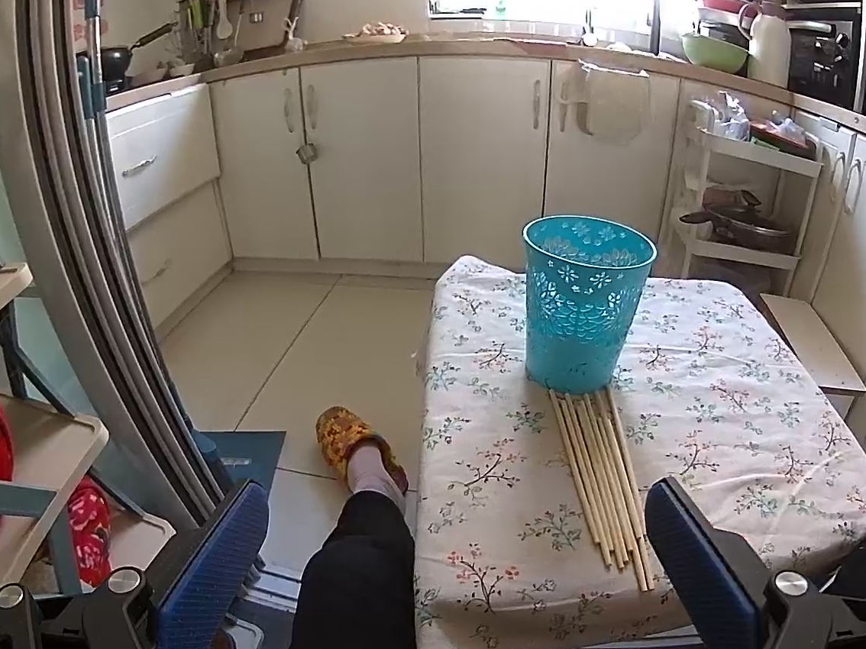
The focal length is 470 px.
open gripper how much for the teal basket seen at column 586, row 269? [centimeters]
approximately 10.8 cm
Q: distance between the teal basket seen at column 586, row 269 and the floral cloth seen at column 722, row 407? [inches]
approximately 9.5 in
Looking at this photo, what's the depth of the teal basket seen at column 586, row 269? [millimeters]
approximately 392 mm
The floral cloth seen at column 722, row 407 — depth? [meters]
approximately 0.463 m
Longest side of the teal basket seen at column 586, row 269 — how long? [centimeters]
approximately 19.0 cm
